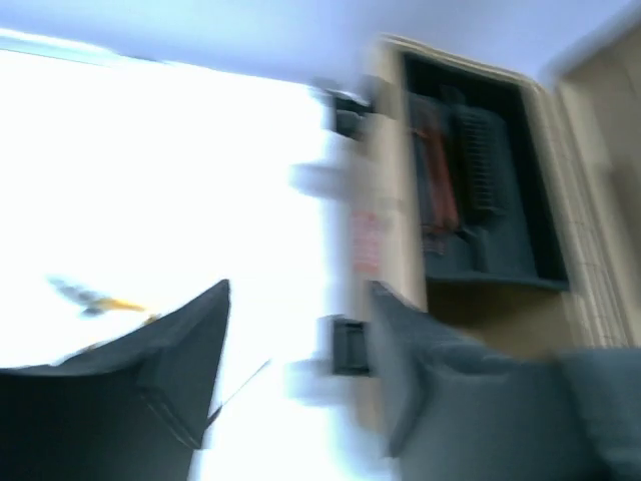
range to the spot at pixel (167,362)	9.3 cm.
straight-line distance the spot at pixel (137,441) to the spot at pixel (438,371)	6.1 cm.
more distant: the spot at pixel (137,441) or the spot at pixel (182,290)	The spot at pixel (182,290).
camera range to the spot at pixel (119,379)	7.1 cm.
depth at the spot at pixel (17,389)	4.7 cm.
